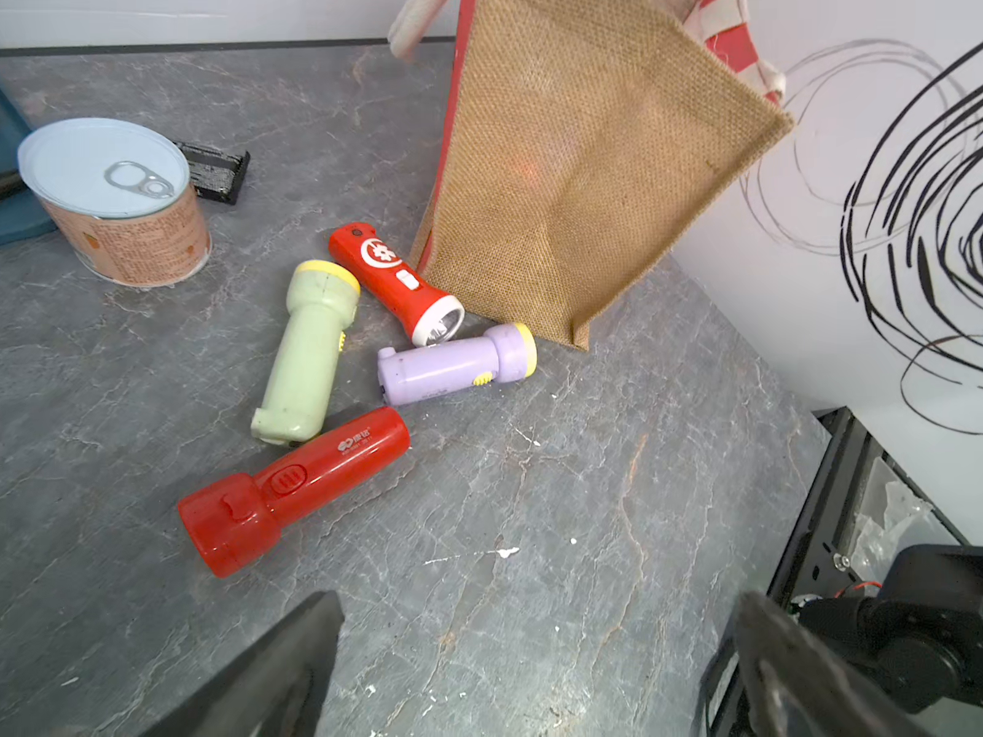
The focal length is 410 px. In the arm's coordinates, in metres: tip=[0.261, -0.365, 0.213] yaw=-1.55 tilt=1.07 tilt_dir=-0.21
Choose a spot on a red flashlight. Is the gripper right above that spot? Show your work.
Red flashlight: at (236, 515)
Where the gripper would land: (408, 631)
Gap right in the picture ≈ -0.100 m
Gap up in the picture ≈ 0.046 m
Picture right, in the arm's axes = (cos(yaw), sin(yaw)) = (cos(-1.55), sin(-1.55)) = (0.021, -1.000)
Picture up, in the arm's axes = (-sin(yaw), cos(yaw)) = (1.000, 0.021)
Move = gap right × picture right + gap up × picture up = -0.100 × (0.021, -1.000) + 0.046 × (1.000, 0.021) = (0.044, 0.101) m
Goal = tip + move = (0.261, -0.365) + (0.044, 0.101) = (0.305, -0.264) m
Length of the move = √(0.044² + 0.101²) = 0.110 m
Lined up (within 0.02 m)? 0.110 ≥ 0.02, so no
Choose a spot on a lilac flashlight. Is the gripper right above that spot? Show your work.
Lilac flashlight: at (429, 372)
Where the gripper would land: (408, 631)
Gap right in the picture ≈ -0.015 m, ignoring height (the point only appears right of the landing spot because of the viewpoint)
Gap up in the picture ≈ 0.152 m
Picture right, in the arm's axes = (cos(yaw), sin(yaw)) = (cos(-1.55), sin(-1.55)) = (0.021, -1.000)
Picture up, in the arm's axes = (-sin(yaw), cos(yaw)) = (1.000, 0.021)
Move = gap right × picture right + gap up × picture up = -0.015 × (0.021, -1.000) + 0.152 × (1.000, 0.021) = (0.152, 0.018) m
Goal = tip + move = (0.261, -0.365) + (0.152, 0.018) = (0.413, -0.347) m
Length of the move = √(0.152² + 0.018²) = 0.153 m
Lined up (within 0.02 m)? 0.153 ≥ 0.02, so no
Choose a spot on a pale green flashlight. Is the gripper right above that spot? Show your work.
Pale green flashlight: at (322, 290)
Where the gripper would land: (408, 631)
Gap right in the picture ≈ -0.095 m
Gap up in the picture ≈ 0.190 m
Picture right, in the arm's axes = (cos(yaw), sin(yaw)) = (cos(-1.55), sin(-1.55)) = (0.021, -1.000)
Picture up, in the arm's axes = (-sin(yaw), cos(yaw)) = (1.000, 0.021)
Move = gap right × picture right + gap up × picture up = -0.095 × (0.021, -1.000) + 0.190 × (1.000, 0.021) = (0.188, 0.099) m
Goal = tip + move = (0.261, -0.365) + (0.188, 0.099) = (0.449, -0.266) m
Length of the move = √(0.188² + 0.099²) = 0.212 m
Lined up (within 0.02 m)? 0.212 ≥ 0.02, so no
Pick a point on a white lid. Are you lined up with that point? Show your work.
White lid: at (105, 167)
Where the gripper would land: (408, 631)
Gap right in the picture ≈ -0.222 m
Gap up in the picture ≈ 0.223 m
Picture right, in the arm's axes = (cos(yaw), sin(yaw)) = (cos(-1.55), sin(-1.55)) = (0.021, -1.000)
Picture up, in the arm's axes = (-sin(yaw), cos(yaw)) = (1.000, 0.021)
Move = gap right × picture right + gap up × picture up = -0.222 × (0.021, -1.000) + 0.223 × (1.000, 0.021) = (0.218, 0.227) m
Goal = tip + move = (0.261, -0.365) + (0.218, 0.227) = (0.479, -0.138) m
Length of the move = √(0.218² + 0.227²) = 0.315 m
Lined up (within 0.02 m)? 0.315 ≥ 0.02, so no
